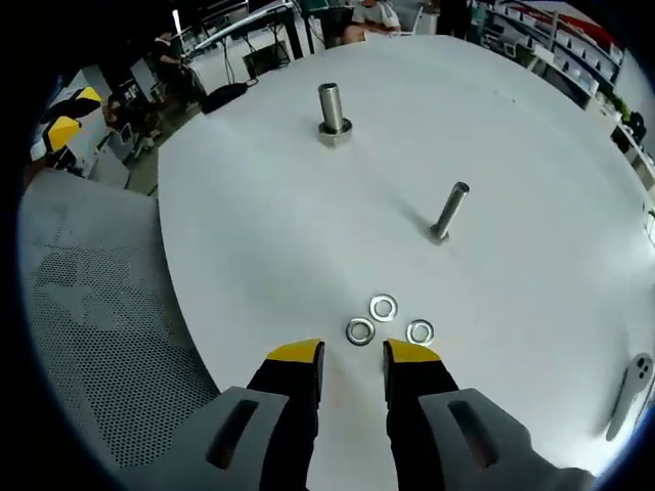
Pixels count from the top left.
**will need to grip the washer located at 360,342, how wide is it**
1.9 centimeters

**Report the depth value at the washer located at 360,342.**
13.4 centimeters

